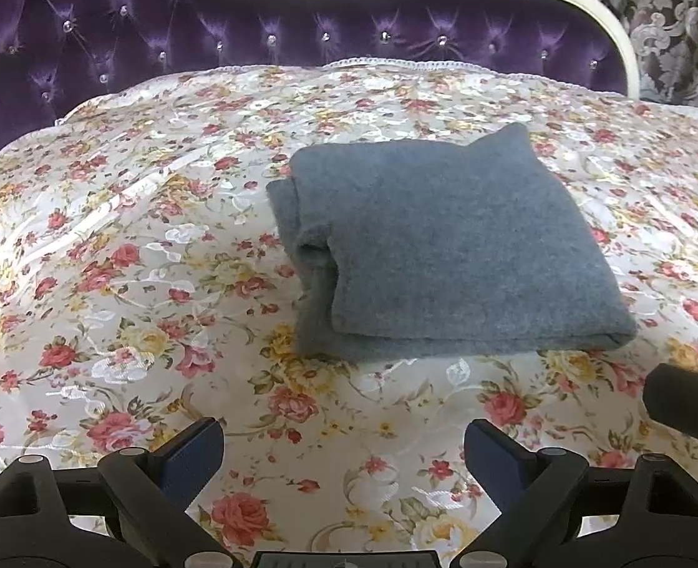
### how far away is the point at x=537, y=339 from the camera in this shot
Looks like 240 mm.

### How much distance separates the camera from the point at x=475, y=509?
Roughly 181 mm.

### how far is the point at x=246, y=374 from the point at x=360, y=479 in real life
About 86 mm, straight-line.

